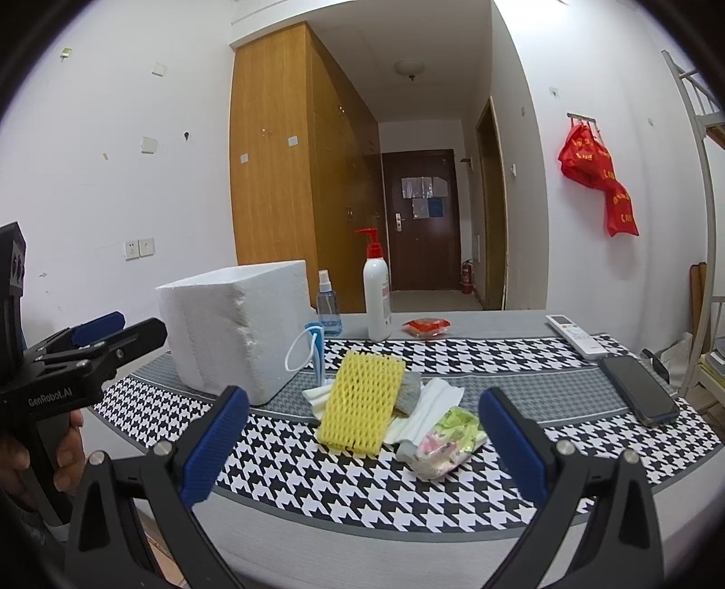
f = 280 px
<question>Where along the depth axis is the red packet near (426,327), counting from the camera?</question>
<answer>about 19.0 in</answer>
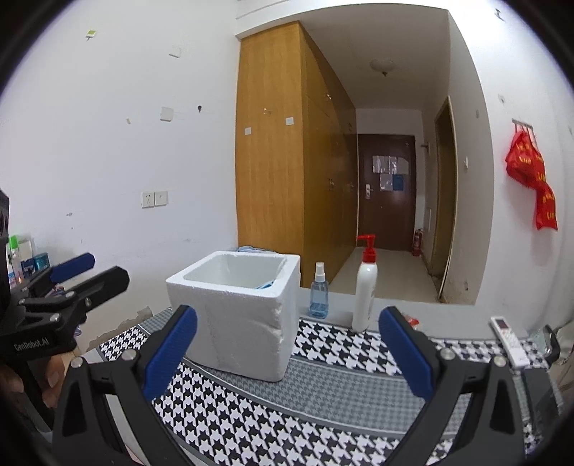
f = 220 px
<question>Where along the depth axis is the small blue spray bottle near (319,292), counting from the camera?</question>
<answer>about 18.6 in</answer>
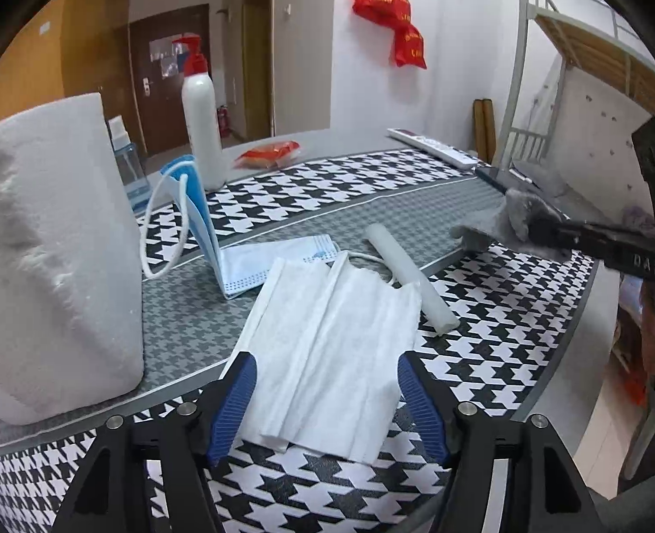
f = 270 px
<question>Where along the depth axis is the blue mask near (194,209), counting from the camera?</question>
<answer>about 4.9 in</answer>
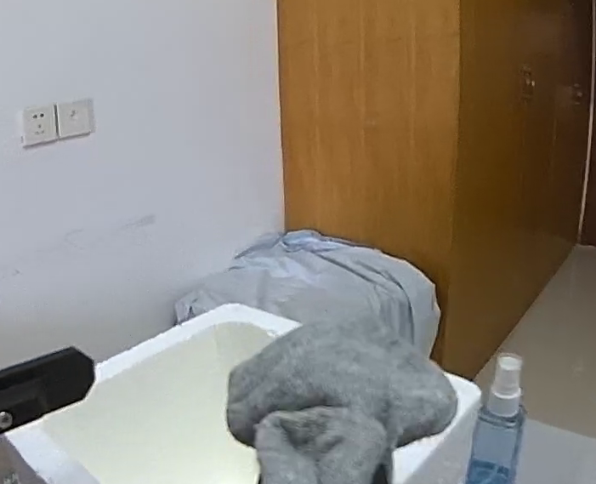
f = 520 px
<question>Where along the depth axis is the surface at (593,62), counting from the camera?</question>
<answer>about 119.4 in</answer>
